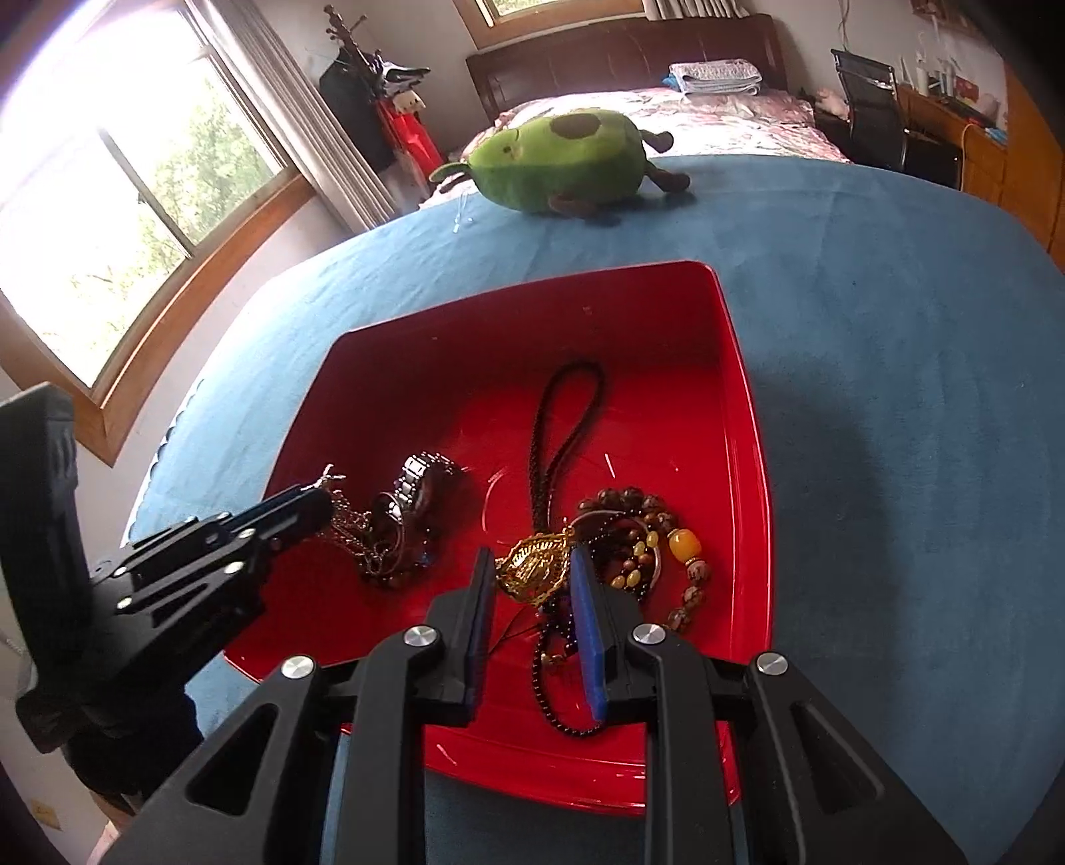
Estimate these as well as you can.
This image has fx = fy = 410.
**Suppose both were swapped for identical balls at the same spots. Which ball would appear tinier, the green plush toy or the gold pendant?**
The green plush toy

**Switching sharp focus from the green plush toy to the gold pendant, should the focus distance move farther or nearer?**
Nearer

